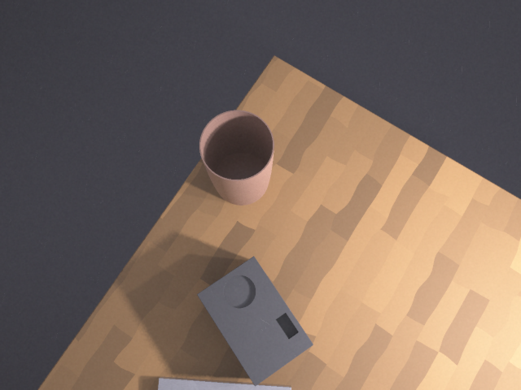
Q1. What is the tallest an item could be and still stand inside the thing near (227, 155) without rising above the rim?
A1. About 17.2 cm

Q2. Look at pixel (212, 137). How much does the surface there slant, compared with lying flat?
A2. About 90 deg

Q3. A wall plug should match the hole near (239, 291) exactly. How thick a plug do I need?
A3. About 4.8 cm

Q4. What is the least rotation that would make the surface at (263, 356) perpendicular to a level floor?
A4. About 90 deg

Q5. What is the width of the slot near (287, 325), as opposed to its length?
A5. About 1.8 cm

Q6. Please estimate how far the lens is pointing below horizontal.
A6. About 77 deg

